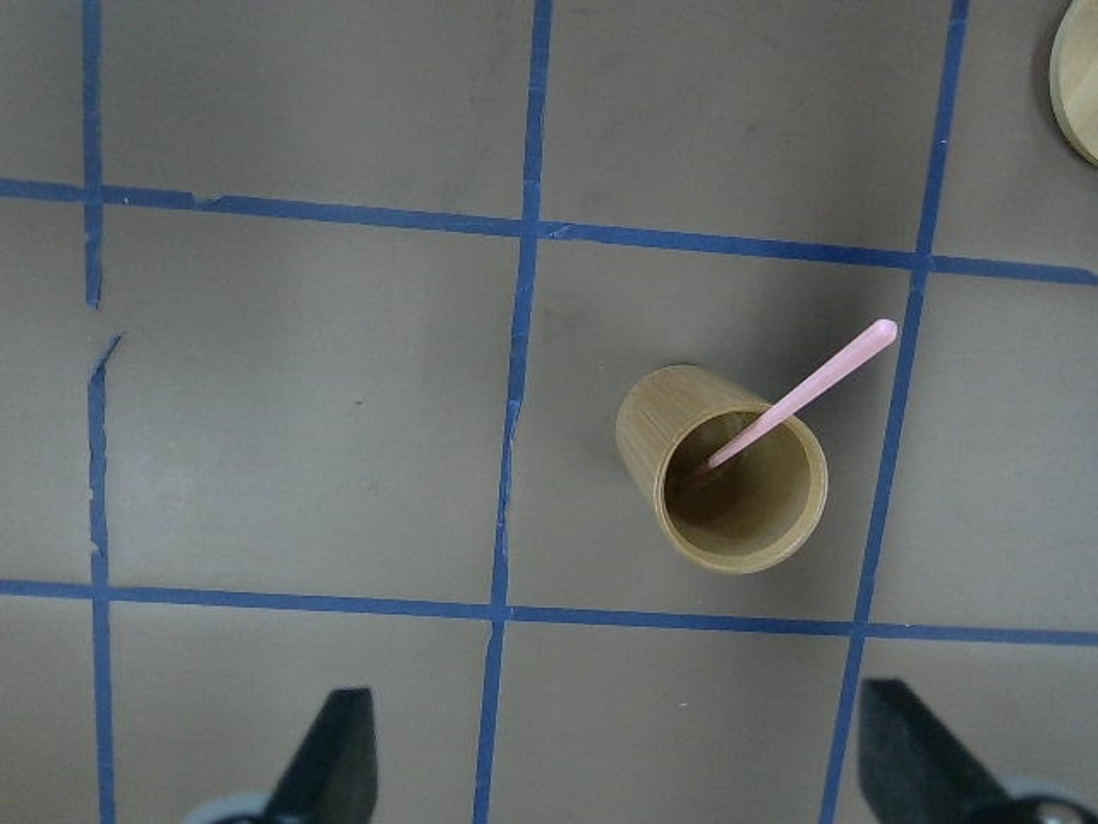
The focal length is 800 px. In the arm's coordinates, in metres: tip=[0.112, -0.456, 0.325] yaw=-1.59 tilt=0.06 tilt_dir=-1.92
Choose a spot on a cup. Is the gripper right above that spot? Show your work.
Cup: pixel (738, 522)
Going straight down, the gripper lands at: (540, 436)
Offset right in the picture ≈ 0.101 m
Offset up in the picture ≈ -0.037 m
Picture right, in the arm's axes = (cos(yaw), sin(yaw)) = (cos(-1.59), sin(-1.59)) = (-0.019, -1.000)
Picture up, in the arm's axes = (-sin(yaw), cos(yaw)) = (1.000, -0.019)
Move = offset right × picture right + offset up × picture up = 0.101 × (-0.019, -1.000) + (-0.037) × (1.000, -0.019) = (-0.039, -0.100) m
Target = tip + move = (0.112, -0.456) + (-0.039, -0.100) = (0.073, -0.556) m
Length of the move = √((-0.039)² + (-0.100)²) = 0.107 m
Lined up (within 0.02 m)? 0.107 ≥ 0.02, so no
